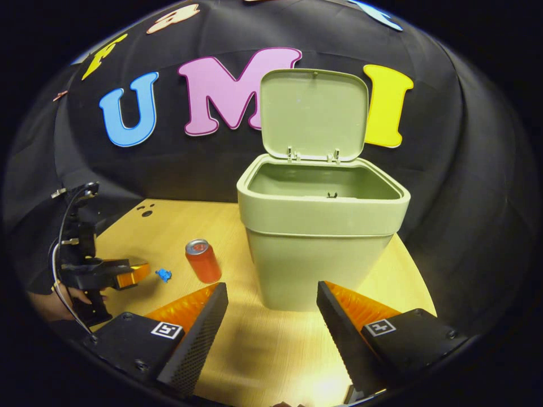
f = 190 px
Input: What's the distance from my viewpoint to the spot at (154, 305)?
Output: Approximately 29.0 cm
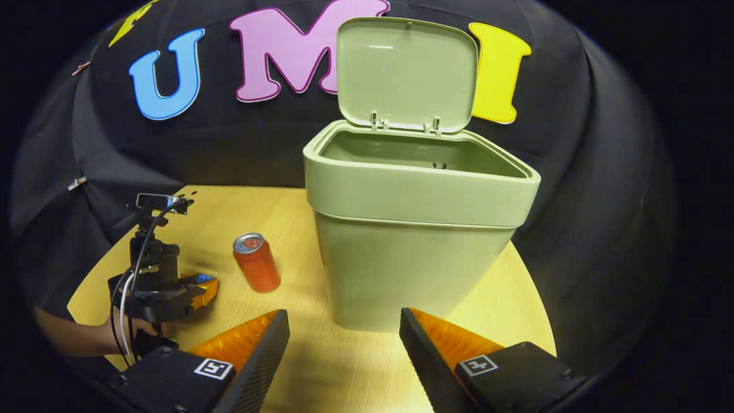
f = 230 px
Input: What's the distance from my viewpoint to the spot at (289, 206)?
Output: Approximately 60.5 cm
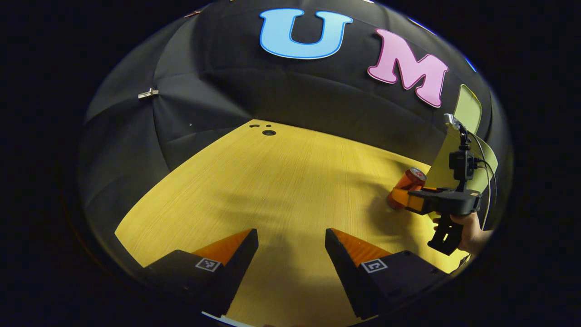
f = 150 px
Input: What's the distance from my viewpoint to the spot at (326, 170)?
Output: Approximately 40.4 cm
